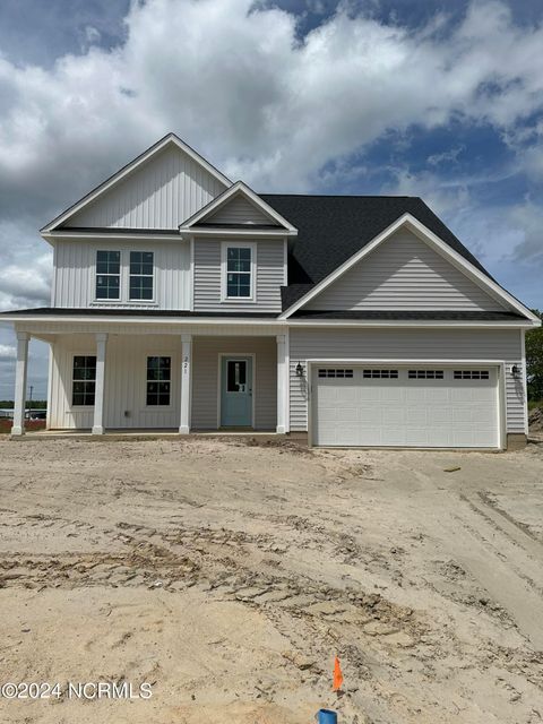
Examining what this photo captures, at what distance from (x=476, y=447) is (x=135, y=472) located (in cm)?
895

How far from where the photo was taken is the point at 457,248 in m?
16.5

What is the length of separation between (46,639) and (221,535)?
2.63m

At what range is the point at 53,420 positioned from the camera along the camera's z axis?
1582cm

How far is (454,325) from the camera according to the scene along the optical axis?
44.1 ft

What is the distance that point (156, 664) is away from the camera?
3297mm

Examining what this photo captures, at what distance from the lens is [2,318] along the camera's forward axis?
13.6m

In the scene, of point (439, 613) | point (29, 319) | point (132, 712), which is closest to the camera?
point (132, 712)

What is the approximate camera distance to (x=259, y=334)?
46.2 feet

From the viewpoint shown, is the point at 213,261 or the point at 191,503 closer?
the point at 191,503

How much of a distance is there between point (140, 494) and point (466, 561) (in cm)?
473

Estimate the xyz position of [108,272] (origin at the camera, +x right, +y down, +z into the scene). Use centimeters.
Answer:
(-496, -273, 1547)

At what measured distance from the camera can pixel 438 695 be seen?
3172 mm

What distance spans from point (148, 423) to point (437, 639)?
13.0 m

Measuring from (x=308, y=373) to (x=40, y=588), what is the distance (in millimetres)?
9849

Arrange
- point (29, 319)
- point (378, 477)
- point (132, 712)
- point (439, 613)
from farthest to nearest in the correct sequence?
1. point (29, 319)
2. point (378, 477)
3. point (439, 613)
4. point (132, 712)

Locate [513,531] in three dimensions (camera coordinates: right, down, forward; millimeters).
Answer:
(3071, 2150, 6477)

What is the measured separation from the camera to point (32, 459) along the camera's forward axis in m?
10.6

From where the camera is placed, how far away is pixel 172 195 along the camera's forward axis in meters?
16.0

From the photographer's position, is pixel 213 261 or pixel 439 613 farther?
pixel 213 261

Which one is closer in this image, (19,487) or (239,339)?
(19,487)

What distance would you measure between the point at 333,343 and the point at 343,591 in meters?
9.59

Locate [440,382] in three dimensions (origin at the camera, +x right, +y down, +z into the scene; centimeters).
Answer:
(456, 56, 1372)
